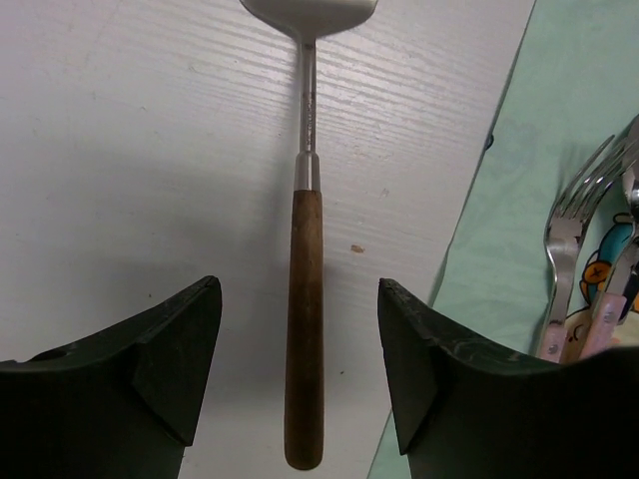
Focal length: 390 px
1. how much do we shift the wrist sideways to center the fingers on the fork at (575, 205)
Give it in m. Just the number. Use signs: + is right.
0.14
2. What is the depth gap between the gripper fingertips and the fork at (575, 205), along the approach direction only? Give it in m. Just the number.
0.06
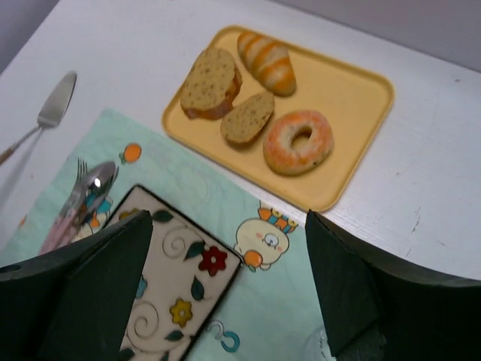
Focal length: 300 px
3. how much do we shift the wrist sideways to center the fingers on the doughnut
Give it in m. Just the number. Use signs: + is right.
0.07
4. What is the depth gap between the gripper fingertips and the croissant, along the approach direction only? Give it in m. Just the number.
0.34
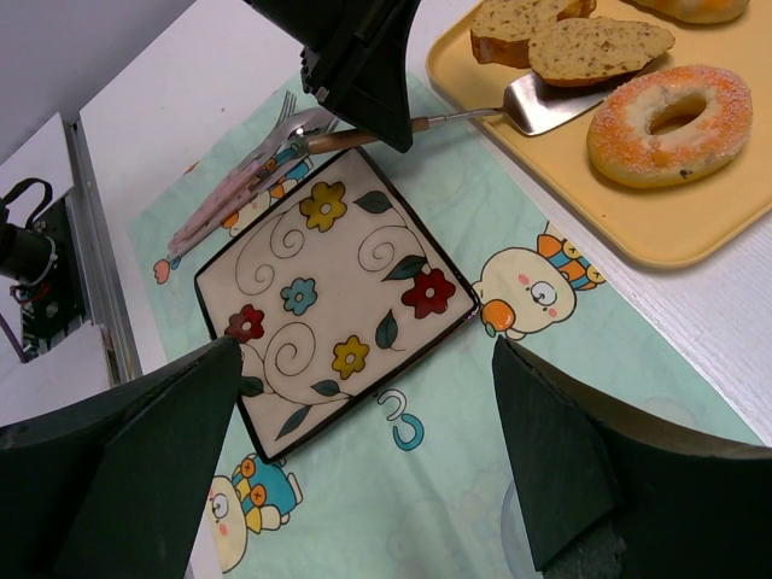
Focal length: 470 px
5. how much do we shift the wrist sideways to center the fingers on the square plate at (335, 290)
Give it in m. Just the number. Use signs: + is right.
-0.04
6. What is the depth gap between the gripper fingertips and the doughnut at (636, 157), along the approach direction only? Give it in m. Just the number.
0.19
